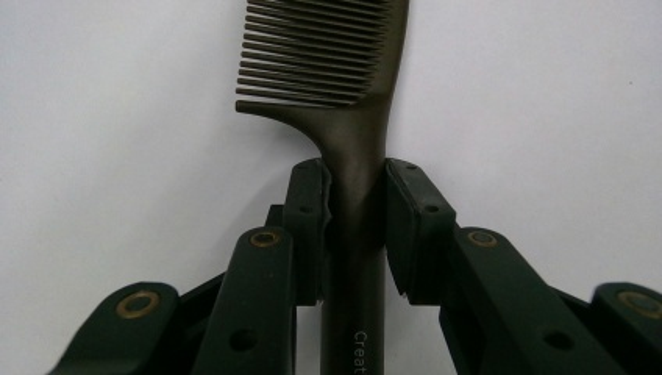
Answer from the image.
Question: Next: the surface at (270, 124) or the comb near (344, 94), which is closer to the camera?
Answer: comb near (344, 94)

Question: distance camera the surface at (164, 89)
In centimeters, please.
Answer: 11.2

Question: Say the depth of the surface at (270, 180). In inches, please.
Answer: 4.4

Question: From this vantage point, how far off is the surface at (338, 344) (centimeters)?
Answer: 8.6

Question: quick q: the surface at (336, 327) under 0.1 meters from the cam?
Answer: Yes

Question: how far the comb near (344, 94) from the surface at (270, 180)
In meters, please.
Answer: 0.038

